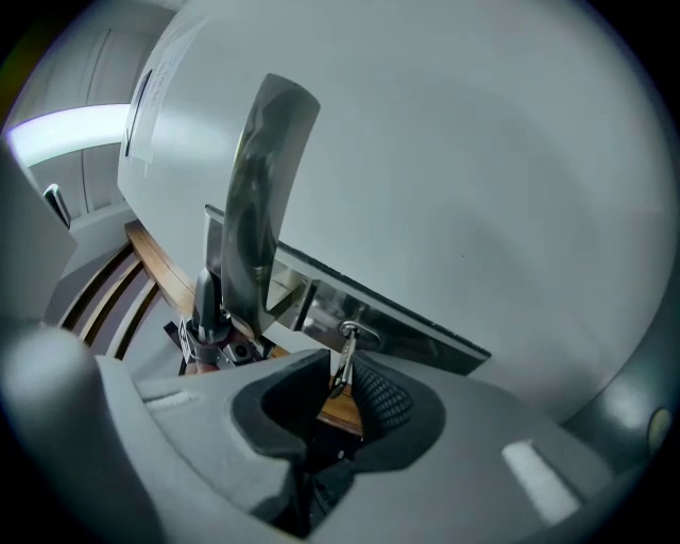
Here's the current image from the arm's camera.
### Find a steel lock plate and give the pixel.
(319, 293)

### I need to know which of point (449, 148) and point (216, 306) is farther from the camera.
point (216, 306)

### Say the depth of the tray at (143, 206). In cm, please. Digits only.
no tray in view

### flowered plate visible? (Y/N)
N

